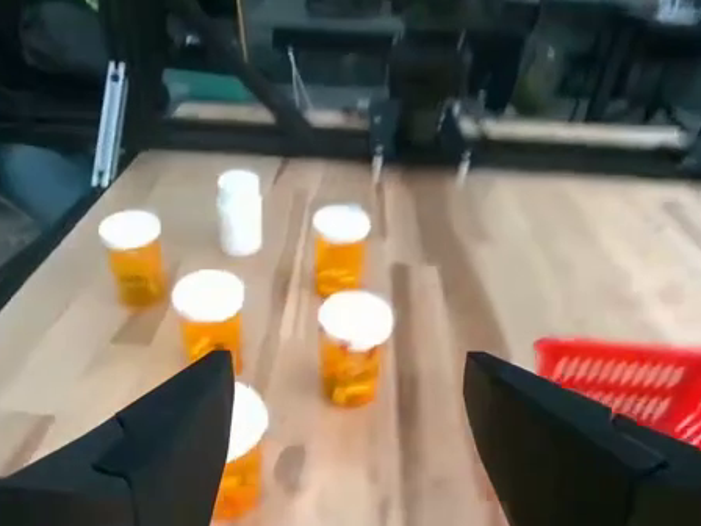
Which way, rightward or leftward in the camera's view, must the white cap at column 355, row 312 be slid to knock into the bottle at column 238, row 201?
leftward
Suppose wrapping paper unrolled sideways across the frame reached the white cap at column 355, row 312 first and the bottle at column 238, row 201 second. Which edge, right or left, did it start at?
right
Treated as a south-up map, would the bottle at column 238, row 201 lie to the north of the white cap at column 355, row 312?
no
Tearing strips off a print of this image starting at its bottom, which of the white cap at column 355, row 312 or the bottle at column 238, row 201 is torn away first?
the white cap
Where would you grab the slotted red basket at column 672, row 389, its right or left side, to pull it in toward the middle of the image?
left
